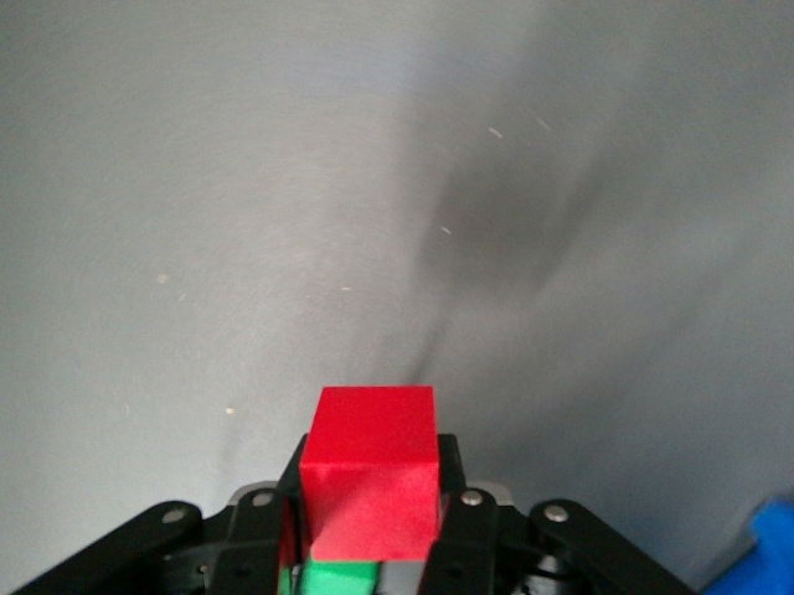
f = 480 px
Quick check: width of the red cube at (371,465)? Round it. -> 3 centimetres
